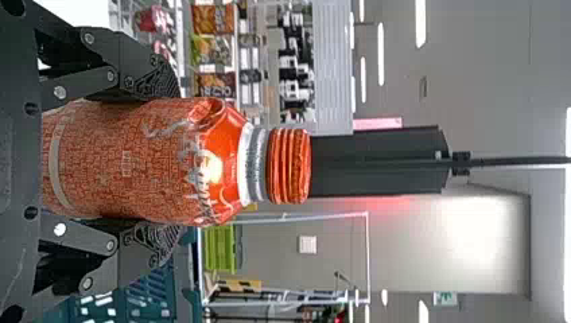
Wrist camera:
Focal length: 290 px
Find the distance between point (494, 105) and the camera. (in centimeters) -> Roughly 242.9 centimeters.
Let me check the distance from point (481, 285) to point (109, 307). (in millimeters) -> They're about 2363 millimeters apart.
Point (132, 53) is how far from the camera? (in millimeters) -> Estimated at 131 millimeters.
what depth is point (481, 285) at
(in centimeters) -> About 203.6 centimeters.
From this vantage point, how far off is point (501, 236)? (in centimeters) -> I'd estimate 201.1 centimeters.
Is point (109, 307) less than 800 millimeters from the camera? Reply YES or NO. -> YES
